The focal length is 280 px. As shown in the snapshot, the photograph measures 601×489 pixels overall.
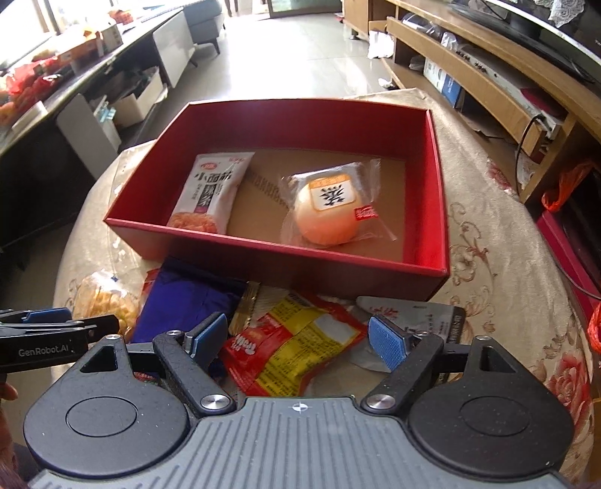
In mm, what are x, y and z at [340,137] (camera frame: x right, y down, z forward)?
(45, -129, 289)

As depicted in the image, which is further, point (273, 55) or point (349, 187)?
point (273, 55)

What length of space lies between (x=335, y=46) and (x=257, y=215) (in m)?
1.460

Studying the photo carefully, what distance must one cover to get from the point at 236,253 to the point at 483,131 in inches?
26.91

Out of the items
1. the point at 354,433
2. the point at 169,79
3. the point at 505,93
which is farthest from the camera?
the point at 169,79

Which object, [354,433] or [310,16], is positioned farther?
[310,16]

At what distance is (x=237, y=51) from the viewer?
1.319 metres

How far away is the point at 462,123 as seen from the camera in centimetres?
56.4

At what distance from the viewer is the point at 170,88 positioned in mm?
892

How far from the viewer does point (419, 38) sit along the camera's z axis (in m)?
0.517

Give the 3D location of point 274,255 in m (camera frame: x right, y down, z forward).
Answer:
(-0.017, 0.001, 0.182)

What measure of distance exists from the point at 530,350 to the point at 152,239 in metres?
0.344

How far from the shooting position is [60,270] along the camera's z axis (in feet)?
0.917

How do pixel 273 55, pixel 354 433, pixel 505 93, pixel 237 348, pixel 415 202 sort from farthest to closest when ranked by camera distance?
pixel 273 55, pixel 505 93, pixel 415 202, pixel 237 348, pixel 354 433

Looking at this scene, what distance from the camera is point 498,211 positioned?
0.805ft

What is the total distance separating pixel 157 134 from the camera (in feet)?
2.917

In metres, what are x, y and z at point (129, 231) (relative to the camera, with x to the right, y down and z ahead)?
(-0.146, -0.020, 0.208)

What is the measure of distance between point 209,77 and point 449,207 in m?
1.343

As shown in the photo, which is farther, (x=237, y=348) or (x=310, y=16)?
(x=310, y=16)

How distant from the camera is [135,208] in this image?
240 mm

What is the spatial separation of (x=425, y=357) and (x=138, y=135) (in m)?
0.870

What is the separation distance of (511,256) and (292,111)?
0.273 metres

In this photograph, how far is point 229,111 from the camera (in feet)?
0.940
